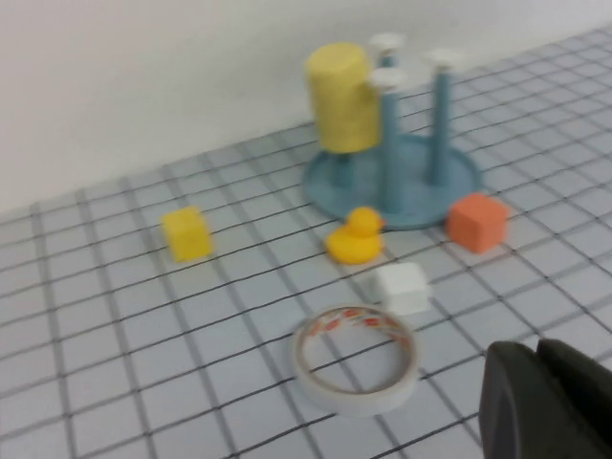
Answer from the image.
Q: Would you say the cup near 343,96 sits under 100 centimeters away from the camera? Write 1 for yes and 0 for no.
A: 1
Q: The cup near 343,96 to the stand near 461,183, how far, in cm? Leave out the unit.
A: 16.7
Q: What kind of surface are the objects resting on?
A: A grey surface with light grid lines
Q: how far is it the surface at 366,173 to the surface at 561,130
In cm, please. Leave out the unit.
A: 24.9
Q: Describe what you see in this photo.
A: Several small objects sit on a surface marked with a grid, including a white ring-shaped dish, a yellow duck and white, yellow and orange-red blocks. Behind them is a round blue-grey stand with upright posts, one holding an upside-down yellow cup. Part of a dark gripper shows at the lower right.
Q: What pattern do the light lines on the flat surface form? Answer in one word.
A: Grid
